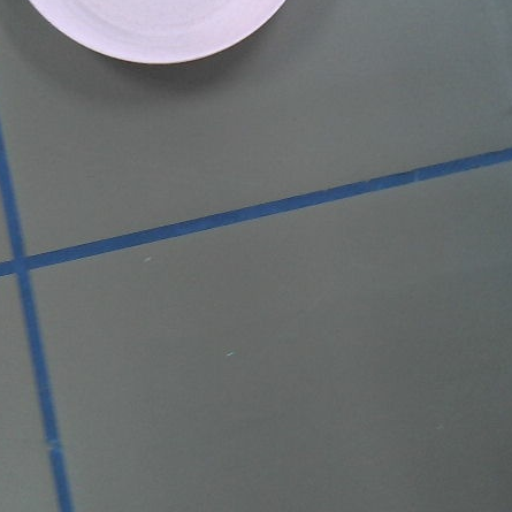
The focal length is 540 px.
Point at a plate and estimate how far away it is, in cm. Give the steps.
Location: (135, 10)
Edge pixels: (38, 11), (276, 11)
Size in the image = 276 − 38 = 238 px
Physical size ≈ 16.2 cm
Depth = focal length × physical size / size in the image = 540 × 16.2 / 238 = 36.8 cm
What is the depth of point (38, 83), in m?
0.38
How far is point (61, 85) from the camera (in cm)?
38.1
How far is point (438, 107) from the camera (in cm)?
40.9
